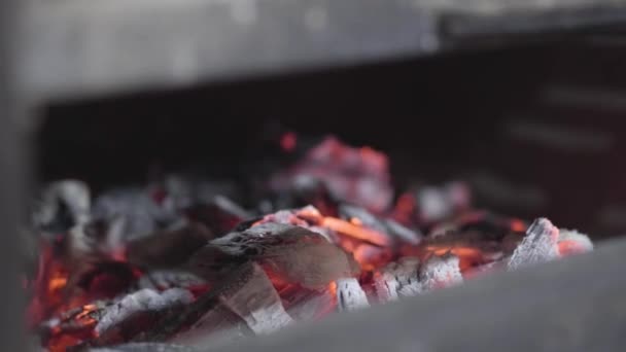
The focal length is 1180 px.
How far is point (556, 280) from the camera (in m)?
0.532
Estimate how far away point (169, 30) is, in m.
0.711
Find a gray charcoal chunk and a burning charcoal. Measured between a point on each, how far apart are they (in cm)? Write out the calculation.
Gray charcoal chunk: pixel (536, 245), depth ~ 64.1 cm
Burning charcoal: pixel (278, 254), depth ~ 65.1 cm
Gap across the image ~ 14.0 cm
Depth gap = 65.1 - 64.1 = 1.0 cm
Total distance = sqrt(gap across the image**2 + depth gap**2) = sqrt(14.0**2 + 1.0**2) = 14.0 cm
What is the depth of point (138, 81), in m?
0.696
